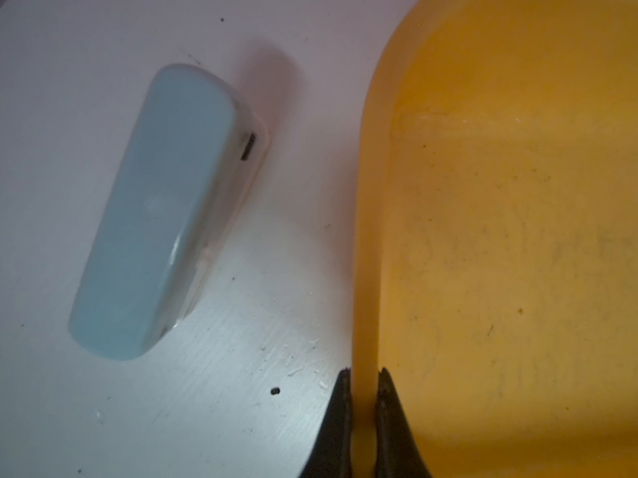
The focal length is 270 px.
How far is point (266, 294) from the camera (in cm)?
13.8
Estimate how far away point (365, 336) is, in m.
0.080
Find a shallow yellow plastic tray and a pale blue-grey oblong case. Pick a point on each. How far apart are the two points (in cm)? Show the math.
Shallow yellow plastic tray: pixel (548, 286), depth ≈ 16.0 cm
Pale blue-grey oblong case: pixel (192, 130), depth ≈ 8.5 cm
Offset across the image ≈ 17.7 cm
Depth offset = 16.0 - 8.5 = 7.5 cm
Straight-line distance = sqrt(offset across the image^2 + depth offset^2) = sqrt(17.7^2 + 7.5^2) = 19.2 cm
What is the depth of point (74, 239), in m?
0.122
